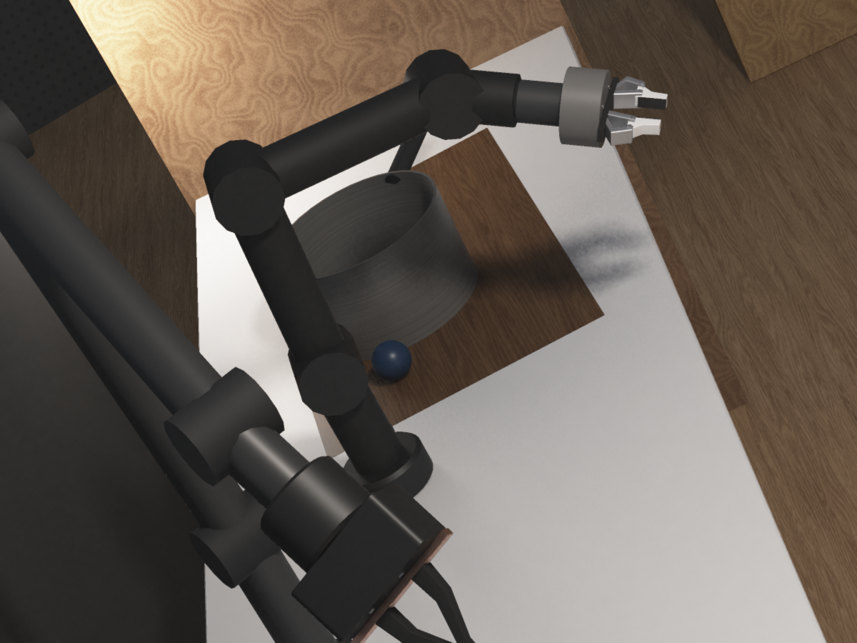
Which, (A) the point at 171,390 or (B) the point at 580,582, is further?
(B) the point at 580,582

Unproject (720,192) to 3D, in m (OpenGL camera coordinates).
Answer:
(0.484, 0.214, -3.860)

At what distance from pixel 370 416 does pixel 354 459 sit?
0.051 meters

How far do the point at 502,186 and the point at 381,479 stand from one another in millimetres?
589

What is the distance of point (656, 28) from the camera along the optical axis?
14.764 ft

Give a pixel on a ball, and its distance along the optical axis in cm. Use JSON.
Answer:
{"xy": [391, 360], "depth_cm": 242.6}

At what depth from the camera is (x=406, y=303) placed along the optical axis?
2.480 meters

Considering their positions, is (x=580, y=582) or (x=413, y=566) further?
(x=580, y=582)

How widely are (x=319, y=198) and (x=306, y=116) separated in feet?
0.572

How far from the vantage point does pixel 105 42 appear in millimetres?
2975

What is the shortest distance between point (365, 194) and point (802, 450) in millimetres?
859

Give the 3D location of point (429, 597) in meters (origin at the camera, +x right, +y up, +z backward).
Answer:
(0.001, -0.250, -2.102)

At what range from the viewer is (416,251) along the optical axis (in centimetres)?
246.7

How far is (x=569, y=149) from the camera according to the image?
2.720 metres

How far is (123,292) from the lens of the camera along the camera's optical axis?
1.714 m

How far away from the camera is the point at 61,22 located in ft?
18.126

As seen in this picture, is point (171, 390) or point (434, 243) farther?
point (434, 243)

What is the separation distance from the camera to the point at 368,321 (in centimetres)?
248.5
